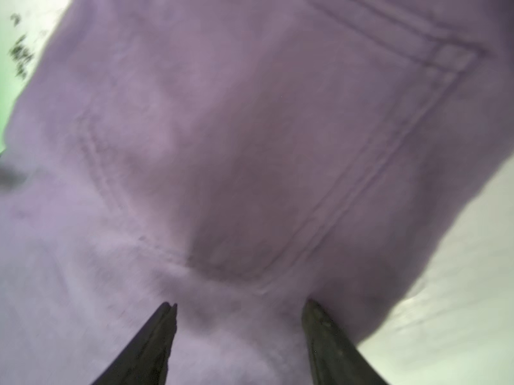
[request] Should you shift left or right to be lined up with the stitched pocket seen at (267, 174)? Format: JSON
[reply] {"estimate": "right"}
[request] What is the distance that the fingertips are from the trousers seen at (233, 150)? Report lengths in centimetres. A rough figure will do. Format: JSON
[reply] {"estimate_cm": 7}
[request] how far ahead along the gripper direction is the stitched pocket seen at (267, 174)
Report lengths in centimetres. A rough figure will do. Format: JSON
[reply] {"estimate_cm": 3}
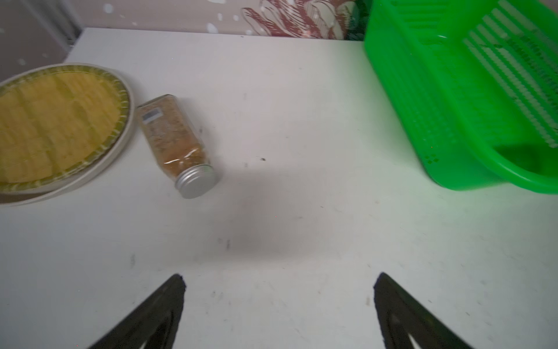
[request] Should you shift left or right to be lined up with the yellow plate seen at (54, 127)? Format: JSON
[reply] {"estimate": "left"}
[request] What is the distance that the fingertips are from the green basket seen at (438, 105)? Report lengths in centimetres. A rough figure will do. Format: JSON
[reply] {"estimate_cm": 25}
[request] how far ahead along the gripper direction is the yellow plate seen at (54, 127)
Report lengths in centimetres. A rough figure will do. Format: JSON
[reply] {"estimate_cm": 19}
